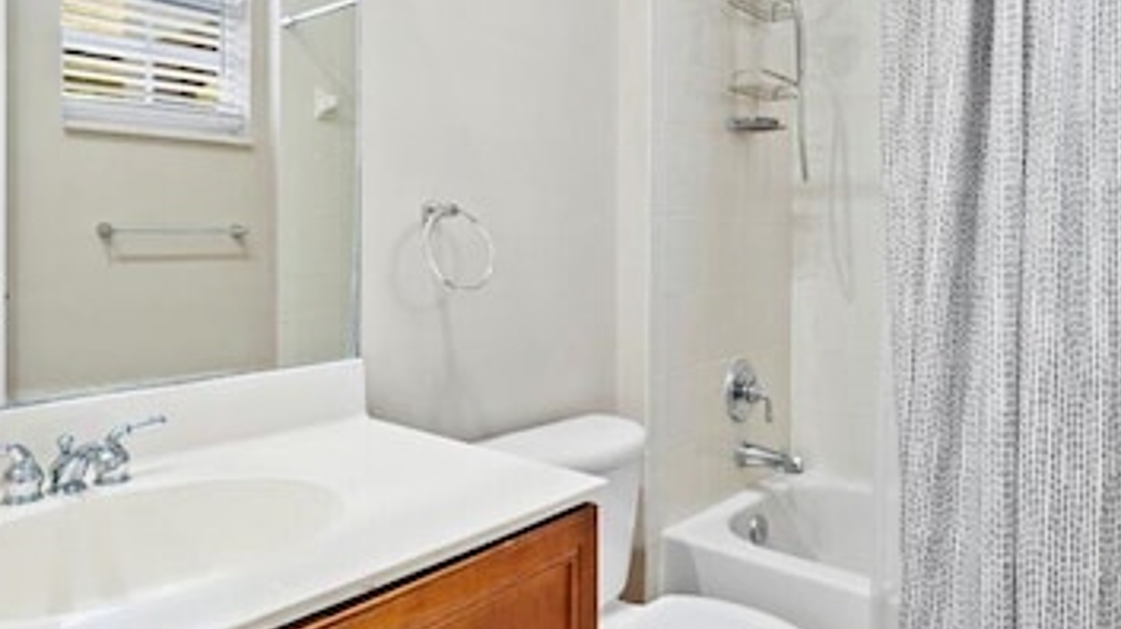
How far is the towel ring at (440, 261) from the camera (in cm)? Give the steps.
Endpoints: (453, 202), (453, 293)
Physical size: about 17.3 cm
Size in pixels = 293 - 202 = 91 px
Focal length: about 840 px
Depth = focal length * physical size / size in pixels = 840 * 17.3 / 91 = 159.7 cm
